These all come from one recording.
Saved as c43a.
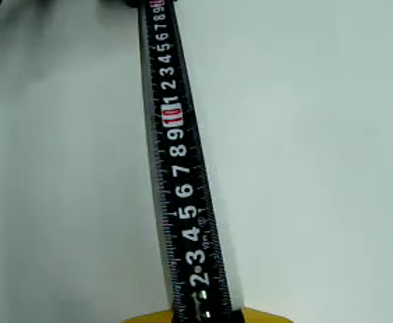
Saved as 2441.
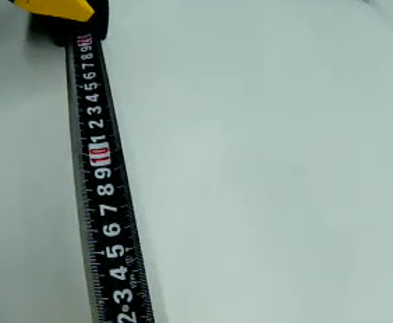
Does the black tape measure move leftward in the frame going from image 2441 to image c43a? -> no
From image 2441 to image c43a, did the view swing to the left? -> yes
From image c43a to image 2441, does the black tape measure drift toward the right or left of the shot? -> left
